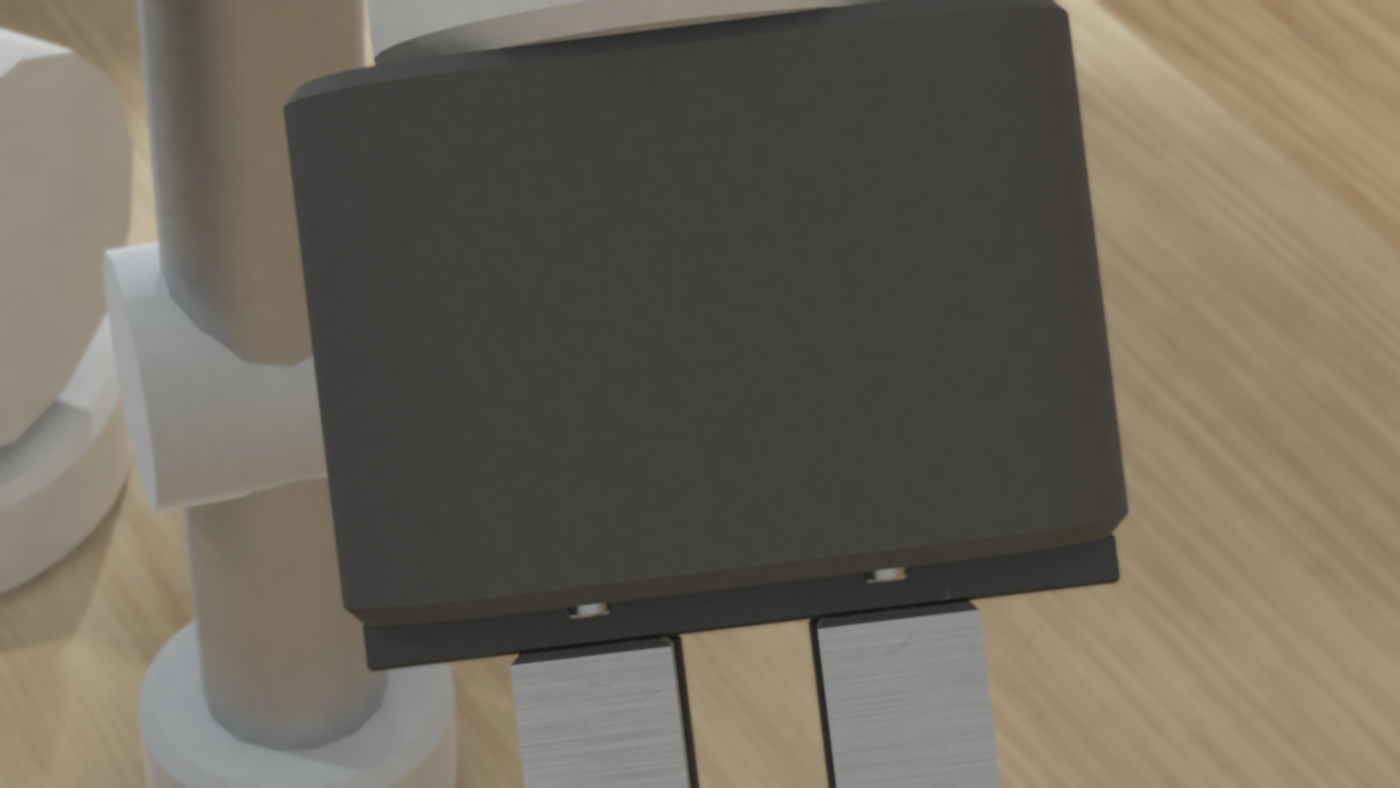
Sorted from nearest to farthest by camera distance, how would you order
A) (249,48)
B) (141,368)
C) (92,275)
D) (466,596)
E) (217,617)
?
1. (466,596)
2. (249,48)
3. (141,368)
4. (217,617)
5. (92,275)

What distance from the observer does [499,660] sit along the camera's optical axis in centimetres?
81.7

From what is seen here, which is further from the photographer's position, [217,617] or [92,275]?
[92,275]

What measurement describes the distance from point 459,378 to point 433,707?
16.21 inches

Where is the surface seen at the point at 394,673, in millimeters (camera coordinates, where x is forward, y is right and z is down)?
(763, -74, 68)

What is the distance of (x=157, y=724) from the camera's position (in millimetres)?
748

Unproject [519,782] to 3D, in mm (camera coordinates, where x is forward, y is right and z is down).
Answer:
(784, -45, 97)

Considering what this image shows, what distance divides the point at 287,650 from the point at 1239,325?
34.1 cm

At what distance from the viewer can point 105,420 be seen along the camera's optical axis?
83.9 cm

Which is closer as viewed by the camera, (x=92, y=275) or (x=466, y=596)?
(x=466, y=596)

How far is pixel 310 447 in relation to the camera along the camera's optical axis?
2.222 ft

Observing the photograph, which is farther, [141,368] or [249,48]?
[141,368]

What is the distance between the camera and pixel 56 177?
80.0 centimetres

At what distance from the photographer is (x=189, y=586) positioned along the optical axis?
2.741 feet

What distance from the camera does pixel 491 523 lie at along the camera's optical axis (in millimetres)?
352

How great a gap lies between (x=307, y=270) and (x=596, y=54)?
0.043 m

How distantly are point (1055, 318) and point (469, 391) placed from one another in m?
0.066

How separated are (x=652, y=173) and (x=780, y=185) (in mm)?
14

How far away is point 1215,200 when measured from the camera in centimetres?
98.3

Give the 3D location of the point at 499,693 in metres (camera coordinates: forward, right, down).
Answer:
(0.808, -0.051, 0.077)

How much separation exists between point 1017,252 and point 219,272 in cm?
32.5

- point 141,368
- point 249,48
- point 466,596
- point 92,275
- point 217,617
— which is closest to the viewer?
point 466,596

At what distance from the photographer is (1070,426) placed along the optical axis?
1.166 feet
